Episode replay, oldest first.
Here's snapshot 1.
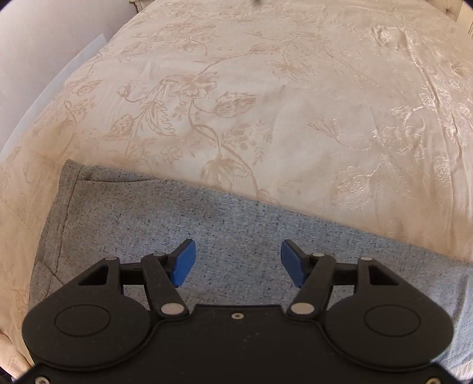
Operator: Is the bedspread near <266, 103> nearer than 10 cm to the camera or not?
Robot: No.
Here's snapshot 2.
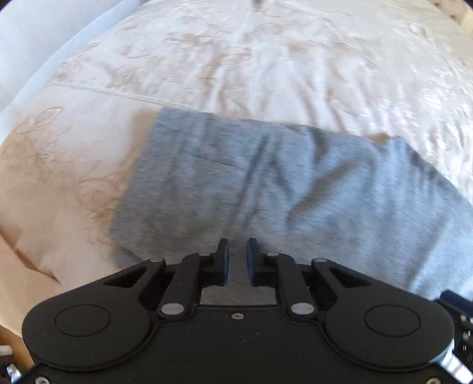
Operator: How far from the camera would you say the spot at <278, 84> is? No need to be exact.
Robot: 26 cm.
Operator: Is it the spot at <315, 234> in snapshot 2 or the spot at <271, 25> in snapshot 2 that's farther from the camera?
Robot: The spot at <271, 25> in snapshot 2.
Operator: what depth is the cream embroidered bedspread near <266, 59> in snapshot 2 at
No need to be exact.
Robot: 28 cm.
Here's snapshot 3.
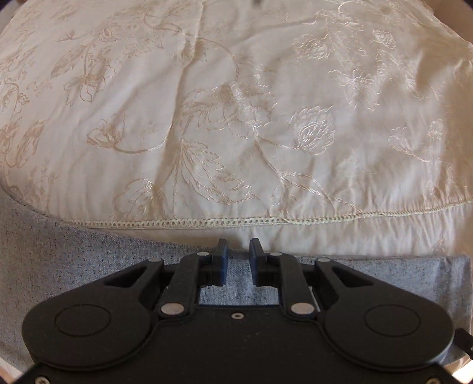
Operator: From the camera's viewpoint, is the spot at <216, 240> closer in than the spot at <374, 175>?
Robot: Yes.
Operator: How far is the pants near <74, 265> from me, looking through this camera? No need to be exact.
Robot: 16 cm.
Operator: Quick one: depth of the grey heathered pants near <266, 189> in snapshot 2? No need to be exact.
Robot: 19 cm.
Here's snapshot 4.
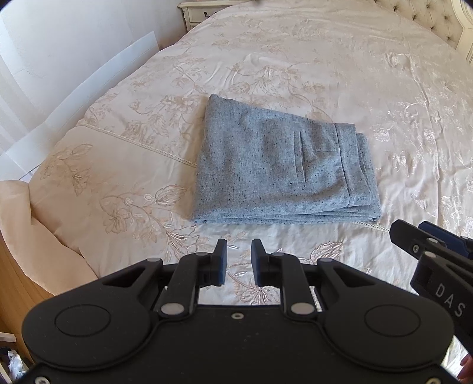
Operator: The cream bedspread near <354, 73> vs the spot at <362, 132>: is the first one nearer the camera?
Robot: No.
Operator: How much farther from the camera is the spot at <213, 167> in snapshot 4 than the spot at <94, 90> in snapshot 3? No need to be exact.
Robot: 15 cm.
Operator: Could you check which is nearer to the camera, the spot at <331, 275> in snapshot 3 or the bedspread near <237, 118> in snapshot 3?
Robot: The spot at <331, 275> in snapshot 3.
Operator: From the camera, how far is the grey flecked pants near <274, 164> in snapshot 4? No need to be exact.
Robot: 35 cm.
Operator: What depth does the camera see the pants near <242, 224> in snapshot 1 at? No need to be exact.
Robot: 21 cm.
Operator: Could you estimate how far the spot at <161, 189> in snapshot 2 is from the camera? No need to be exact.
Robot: 19 cm.
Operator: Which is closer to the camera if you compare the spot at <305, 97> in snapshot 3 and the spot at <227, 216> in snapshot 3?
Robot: The spot at <227, 216> in snapshot 3.
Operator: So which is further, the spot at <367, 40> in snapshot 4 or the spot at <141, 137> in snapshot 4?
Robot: The spot at <367, 40> in snapshot 4.
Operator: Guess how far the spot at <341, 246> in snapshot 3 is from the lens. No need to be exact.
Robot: 19 cm.
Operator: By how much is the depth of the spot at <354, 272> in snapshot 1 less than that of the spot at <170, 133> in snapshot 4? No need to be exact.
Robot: 31 cm.
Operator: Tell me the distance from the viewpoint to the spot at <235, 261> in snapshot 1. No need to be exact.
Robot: 20 cm.
